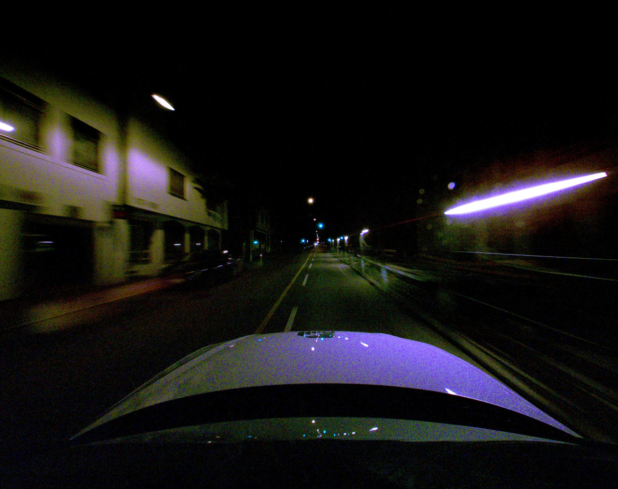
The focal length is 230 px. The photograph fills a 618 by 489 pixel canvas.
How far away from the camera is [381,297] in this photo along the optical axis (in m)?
6.57

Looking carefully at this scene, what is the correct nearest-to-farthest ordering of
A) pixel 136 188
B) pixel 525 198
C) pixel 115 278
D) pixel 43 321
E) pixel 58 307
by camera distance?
pixel 43 321 → pixel 58 307 → pixel 115 278 → pixel 136 188 → pixel 525 198

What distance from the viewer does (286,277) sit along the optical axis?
426 inches

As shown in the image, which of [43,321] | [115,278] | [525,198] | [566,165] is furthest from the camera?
[525,198]

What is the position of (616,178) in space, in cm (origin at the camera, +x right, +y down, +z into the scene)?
(1221, -257, 930)

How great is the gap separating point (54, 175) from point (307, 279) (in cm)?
916

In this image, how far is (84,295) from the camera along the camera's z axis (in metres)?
7.12

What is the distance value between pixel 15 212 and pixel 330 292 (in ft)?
29.6

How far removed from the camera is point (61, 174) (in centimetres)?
750

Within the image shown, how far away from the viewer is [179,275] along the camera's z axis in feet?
27.0

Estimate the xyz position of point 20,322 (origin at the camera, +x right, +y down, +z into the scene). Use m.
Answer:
(-6.08, 1.62, 4.79)

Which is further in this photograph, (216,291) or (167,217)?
(167,217)

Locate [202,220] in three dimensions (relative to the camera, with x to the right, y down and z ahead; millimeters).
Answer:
(-7441, -1524, 15459)

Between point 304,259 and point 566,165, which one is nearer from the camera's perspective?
point 566,165

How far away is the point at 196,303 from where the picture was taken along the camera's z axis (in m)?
6.47

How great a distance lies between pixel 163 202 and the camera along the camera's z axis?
459 inches

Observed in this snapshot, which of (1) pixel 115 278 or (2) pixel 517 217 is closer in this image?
(1) pixel 115 278

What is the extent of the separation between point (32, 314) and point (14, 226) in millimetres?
2791

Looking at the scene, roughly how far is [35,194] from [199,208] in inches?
339

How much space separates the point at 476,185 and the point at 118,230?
76.7ft

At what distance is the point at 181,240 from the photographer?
46.8 feet

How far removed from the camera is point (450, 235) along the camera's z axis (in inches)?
832

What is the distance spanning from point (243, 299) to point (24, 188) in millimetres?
6912
